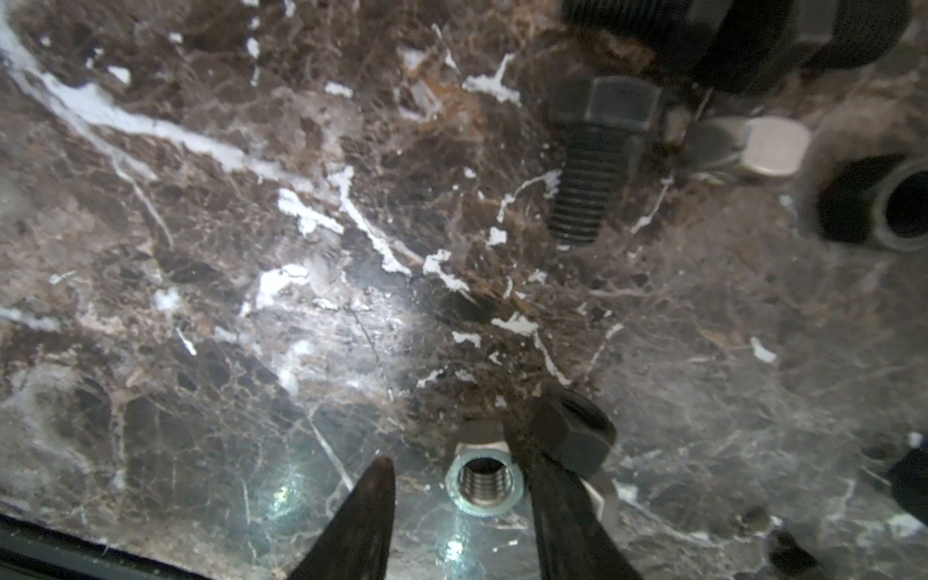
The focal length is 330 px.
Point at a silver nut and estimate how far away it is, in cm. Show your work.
Position in the image: (485, 484)
Edges: (445, 484), (511, 457)
Size in pixels = √((511 − 445)² + (484 − 457)²) = 71 px
Actual size ≈ 2.4 cm
Depth = focal length × actual size ÷ size in pixels = 330 × 2.4 ÷ 71 = 11.2 cm
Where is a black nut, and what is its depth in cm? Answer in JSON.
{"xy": [572, 429], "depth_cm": 8.6}
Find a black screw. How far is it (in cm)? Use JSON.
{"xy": [604, 109], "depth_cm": 6.6}
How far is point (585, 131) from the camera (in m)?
0.07
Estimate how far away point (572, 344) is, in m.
0.10
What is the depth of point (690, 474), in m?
0.11
